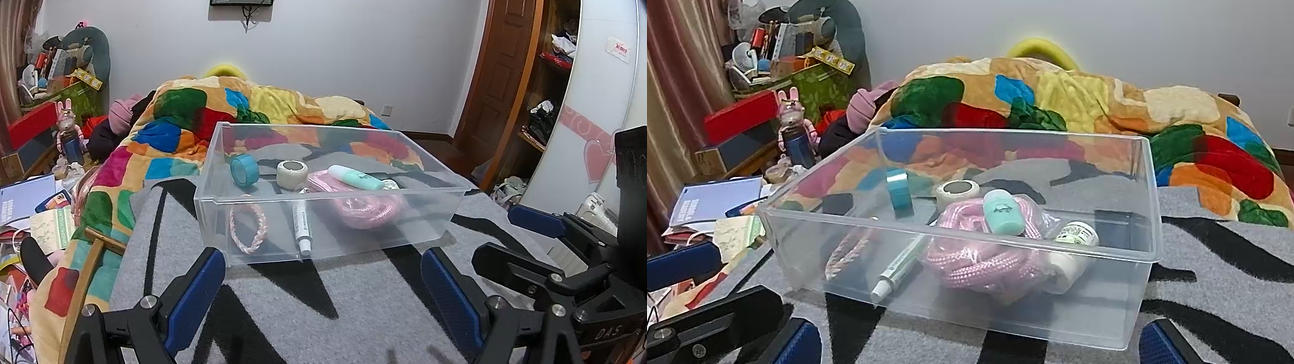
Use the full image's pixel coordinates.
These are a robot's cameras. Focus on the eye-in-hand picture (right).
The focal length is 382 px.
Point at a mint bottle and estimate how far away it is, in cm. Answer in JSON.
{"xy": [1005, 212], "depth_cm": 24.6}
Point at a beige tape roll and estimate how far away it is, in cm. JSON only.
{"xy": [955, 191], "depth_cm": 33.4}
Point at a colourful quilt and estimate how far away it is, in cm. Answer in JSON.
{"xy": [1109, 97], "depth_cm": 79.0}
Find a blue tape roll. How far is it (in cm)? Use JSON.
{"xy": [898, 186], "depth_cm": 34.1}
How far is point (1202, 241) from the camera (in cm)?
26.8
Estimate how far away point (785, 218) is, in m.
0.234
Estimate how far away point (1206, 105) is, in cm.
69.6
